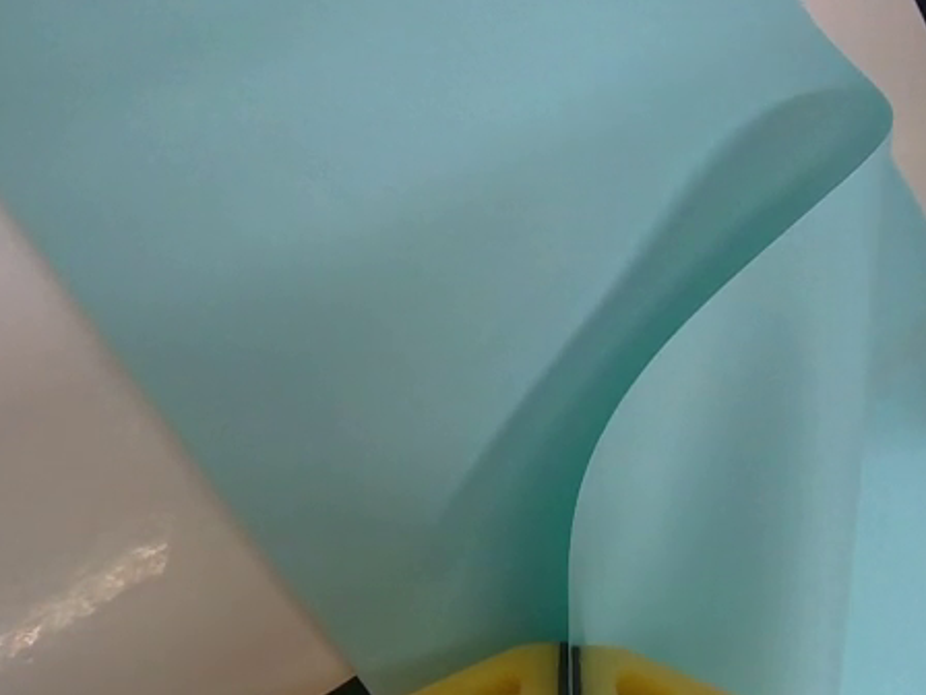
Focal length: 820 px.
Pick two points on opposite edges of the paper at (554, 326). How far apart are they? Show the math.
Physical size ≈ 9.8 cm
Edges: (262, 545), (873, 89)
Size in pixels = √((873 − 262)² + (545 − 89)²) = 762 px
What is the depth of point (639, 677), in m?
0.082
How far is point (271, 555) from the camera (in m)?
0.087
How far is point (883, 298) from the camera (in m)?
0.111
